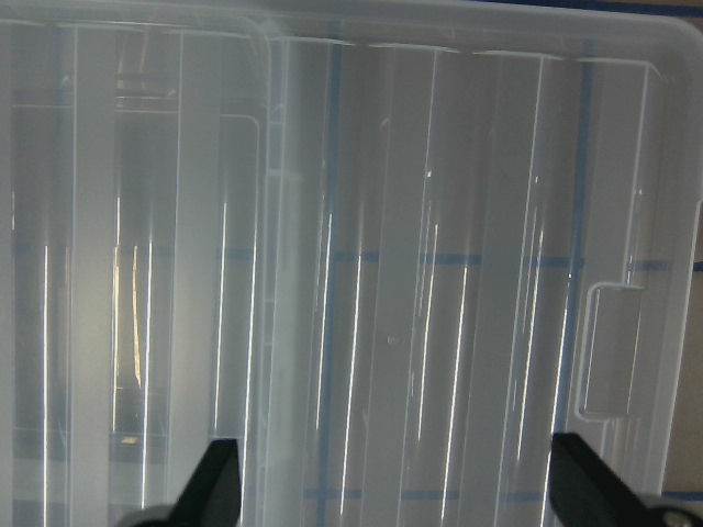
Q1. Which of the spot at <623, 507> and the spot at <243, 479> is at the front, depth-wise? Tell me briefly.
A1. The spot at <623, 507> is the nearer one.

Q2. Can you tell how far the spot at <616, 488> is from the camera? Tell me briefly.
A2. About 0.113m from the camera.

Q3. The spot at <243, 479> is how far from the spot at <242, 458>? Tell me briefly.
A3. It's about 0.020m.

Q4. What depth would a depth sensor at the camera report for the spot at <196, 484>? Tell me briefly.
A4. 0.119m, roughly.

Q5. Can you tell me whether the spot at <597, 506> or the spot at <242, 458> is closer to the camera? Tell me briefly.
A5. the spot at <597, 506>

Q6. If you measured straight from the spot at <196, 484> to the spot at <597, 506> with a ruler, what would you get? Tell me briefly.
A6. The distance is about 0.093m.

